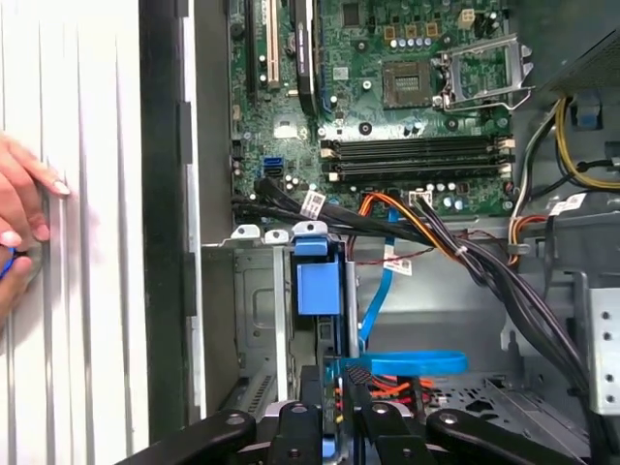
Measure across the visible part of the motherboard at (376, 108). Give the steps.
Physical size ≈ 23.9 cm
Opposite edges: (232, 108), (506, 108)
Apparent size = 506 - 232 = 274 px
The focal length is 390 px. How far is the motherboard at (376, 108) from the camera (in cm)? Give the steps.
Distance = focal length · physical size / apparent size = 390 · 23.9 / 274 = 34.0 cm
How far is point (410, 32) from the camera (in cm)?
33.4
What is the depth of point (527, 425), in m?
0.252
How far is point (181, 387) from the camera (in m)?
0.184
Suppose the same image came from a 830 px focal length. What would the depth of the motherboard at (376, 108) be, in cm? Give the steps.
Distance = focal length · physical size / apparent size = 830 · 23.9 / 274 = 72.4 cm
